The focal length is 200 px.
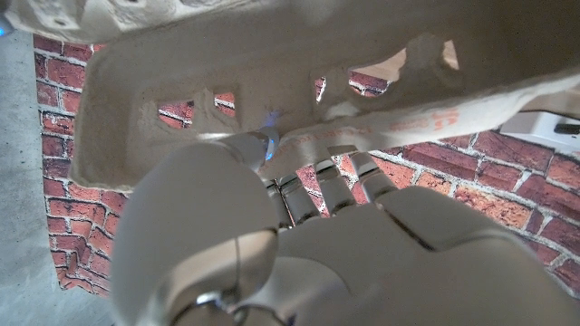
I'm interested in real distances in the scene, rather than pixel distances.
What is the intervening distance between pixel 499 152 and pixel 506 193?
0.10m

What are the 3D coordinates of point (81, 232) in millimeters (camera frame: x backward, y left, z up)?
(-722, 732, -211)

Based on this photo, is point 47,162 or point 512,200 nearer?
point 512,200

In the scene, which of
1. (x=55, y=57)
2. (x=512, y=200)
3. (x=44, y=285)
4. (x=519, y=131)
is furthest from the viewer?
(x=44, y=285)

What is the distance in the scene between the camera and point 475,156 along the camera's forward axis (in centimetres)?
50.2

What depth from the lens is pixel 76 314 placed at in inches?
39.60

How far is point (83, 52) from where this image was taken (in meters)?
0.56

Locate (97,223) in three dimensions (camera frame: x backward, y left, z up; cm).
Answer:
(-69.9, 65.1, -17.5)

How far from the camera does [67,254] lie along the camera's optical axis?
74.8 cm

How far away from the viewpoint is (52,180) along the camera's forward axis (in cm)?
66.8

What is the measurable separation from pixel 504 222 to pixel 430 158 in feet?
0.80

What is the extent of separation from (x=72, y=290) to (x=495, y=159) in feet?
5.54

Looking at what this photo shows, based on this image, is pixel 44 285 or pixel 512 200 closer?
pixel 512 200

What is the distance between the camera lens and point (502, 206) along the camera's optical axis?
1.672 feet

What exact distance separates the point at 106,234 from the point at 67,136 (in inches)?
12.27

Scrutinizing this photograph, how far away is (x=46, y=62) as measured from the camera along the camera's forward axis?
0.57 metres

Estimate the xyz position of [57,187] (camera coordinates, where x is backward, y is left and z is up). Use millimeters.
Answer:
(-674, 762, -60)

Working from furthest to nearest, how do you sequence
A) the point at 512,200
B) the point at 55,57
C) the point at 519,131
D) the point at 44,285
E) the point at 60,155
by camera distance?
the point at 44,285 > the point at 60,155 > the point at 55,57 > the point at 512,200 > the point at 519,131

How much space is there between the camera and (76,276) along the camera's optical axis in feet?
2.42

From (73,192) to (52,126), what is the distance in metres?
0.20

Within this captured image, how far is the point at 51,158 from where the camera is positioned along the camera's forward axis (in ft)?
2.12

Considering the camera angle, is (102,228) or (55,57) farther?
(102,228)

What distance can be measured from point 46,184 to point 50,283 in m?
0.48
